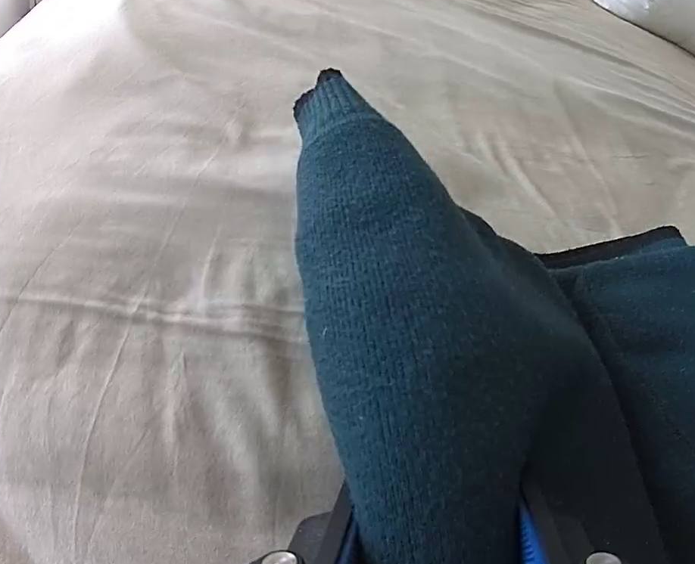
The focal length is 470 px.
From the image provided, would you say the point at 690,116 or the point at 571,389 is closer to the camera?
the point at 571,389

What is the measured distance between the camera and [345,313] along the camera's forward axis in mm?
113

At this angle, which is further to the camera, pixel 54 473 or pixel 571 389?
pixel 54 473

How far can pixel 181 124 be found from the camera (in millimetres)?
286

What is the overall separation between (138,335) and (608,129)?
1.539 feet

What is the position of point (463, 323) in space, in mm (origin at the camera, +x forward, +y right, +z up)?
(105, 27, -9)

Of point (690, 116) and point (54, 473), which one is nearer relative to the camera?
point (54, 473)

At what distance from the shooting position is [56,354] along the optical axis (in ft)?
0.580

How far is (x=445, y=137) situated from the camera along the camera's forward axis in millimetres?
333

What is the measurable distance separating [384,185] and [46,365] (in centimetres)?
16.3

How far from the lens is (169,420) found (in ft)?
0.563

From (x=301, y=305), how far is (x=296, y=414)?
0.174ft

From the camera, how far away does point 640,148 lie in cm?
41.7

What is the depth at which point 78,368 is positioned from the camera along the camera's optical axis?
6.91 inches

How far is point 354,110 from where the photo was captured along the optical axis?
0.166 metres

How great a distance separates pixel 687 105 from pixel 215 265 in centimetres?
78.6

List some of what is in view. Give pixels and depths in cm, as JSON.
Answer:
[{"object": "dark-teal knit sweater", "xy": [437, 316], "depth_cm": 10.6}, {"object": "beige bedsheet", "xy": [59, 286], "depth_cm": 19.6}]

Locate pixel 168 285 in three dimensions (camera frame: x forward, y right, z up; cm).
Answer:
(20.9, -8.5, 0.1)
